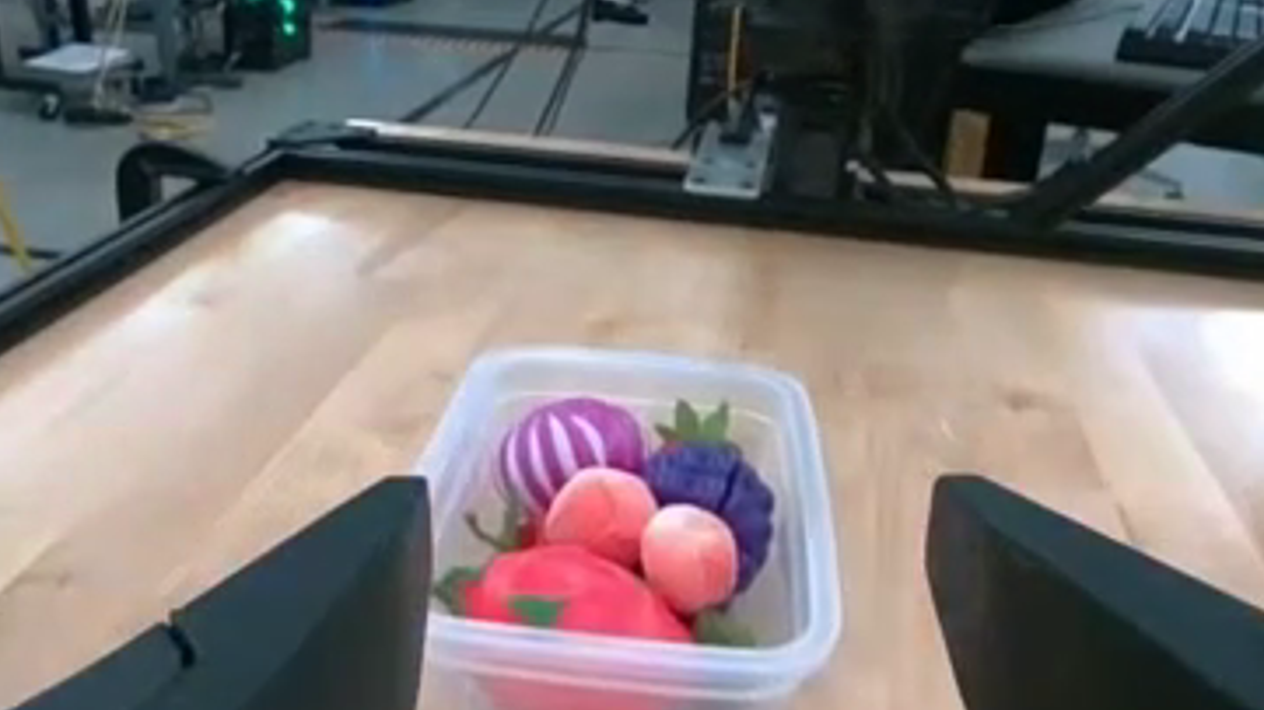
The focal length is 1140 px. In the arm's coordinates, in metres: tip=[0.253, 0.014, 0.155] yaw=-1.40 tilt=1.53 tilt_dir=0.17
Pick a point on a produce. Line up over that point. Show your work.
Produce: pixel (603, 505)
Spot straight below the gripper: below the picture
Offset right in the picture: about 0.000 m
Offset up in the picture: about 0.195 m
Picture right, in the arm's axes = (cos(yaw), sin(yaw)) = (cos(-1.40), sin(-1.40)) = (0.170, -0.985)
Picture up, in the arm's axes = (-sin(yaw), cos(yaw)) = (0.985, 0.170)
Move = offset right * picture right + offset up * picture up = 0.000 * (0.170, -0.985) + 0.195 * (0.985, 0.170) = (0.192, 0.033) m
Target = tip + move = (0.253, 0.014) + (0.192, 0.033) = (0.445, 0.047) m
Distance to move = sqrt(0.192^2 + 0.033^2) = 0.195 m
Lined up to begin with (within 0.02 m)? 0.195 >= 0.02, so no
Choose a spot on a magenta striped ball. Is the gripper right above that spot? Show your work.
Magenta striped ball: pixel (572, 435)
Spot straight below the gripper: below the picture
Offset right in the picture: about -0.010 m
Offset up in the picture: about 0.244 m
Picture right, in the arm's axes = (cos(yaw), sin(yaw)) = (cos(-1.40), sin(-1.40)) = (0.170, -0.985)
Picture up, in the arm's axes = (-sin(yaw), cos(yaw)) = (0.985, 0.170)
Move = offset right * picture right + offset up * picture up = -0.010 * (0.170, -0.985) + 0.244 * (0.985, 0.170) = (0.239, 0.051) m
Target = tip + move = (0.253, 0.014) + (0.239, 0.051) = (0.492, 0.065) m
Distance to move = sqrt(0.239^2 + 0.051^2) = 0.244 m
Lined up (within 0.02 m)? 0.244 >= 0.02, so no
